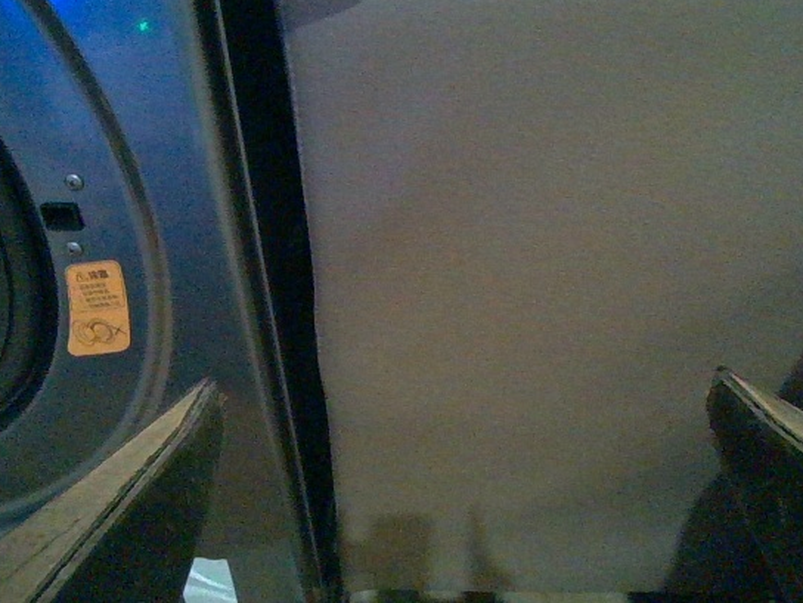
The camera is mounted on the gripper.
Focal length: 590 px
### The machine near (95, 116) sideways from the fingers: how far (centimetres)? No need to be exact.
left 15 centimeters

### 12 centimeters forward along the gripper axis — would that still leave it short of the machine near (95, 116)? True or false?
true

